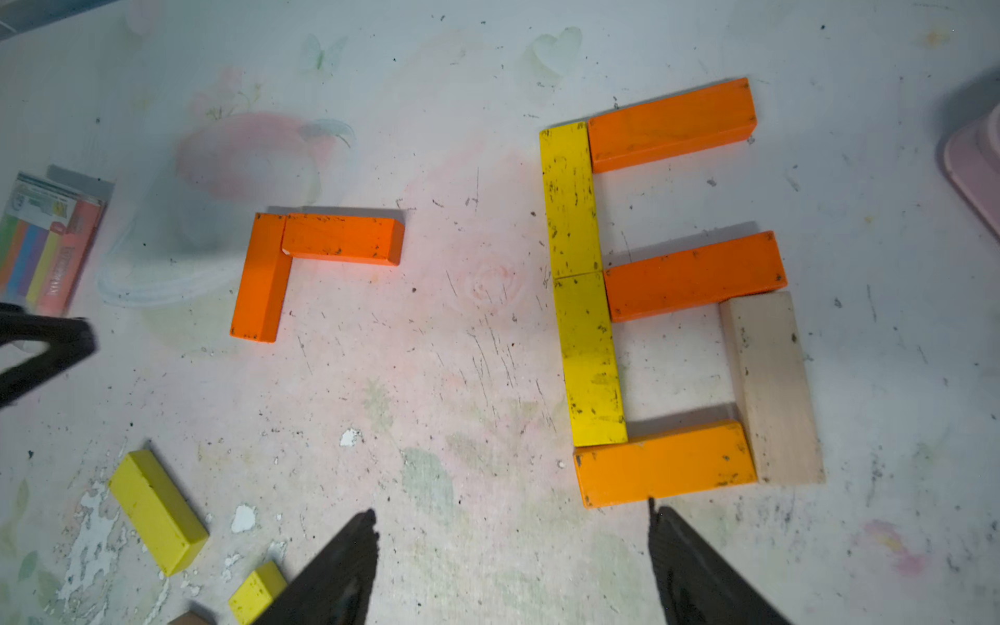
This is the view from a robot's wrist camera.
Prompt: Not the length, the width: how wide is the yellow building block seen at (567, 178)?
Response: 2.9cm

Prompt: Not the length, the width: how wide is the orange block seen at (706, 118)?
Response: 3.2cm

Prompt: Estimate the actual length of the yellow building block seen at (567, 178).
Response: 9.0cm

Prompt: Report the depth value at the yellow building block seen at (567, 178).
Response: 21.6cm

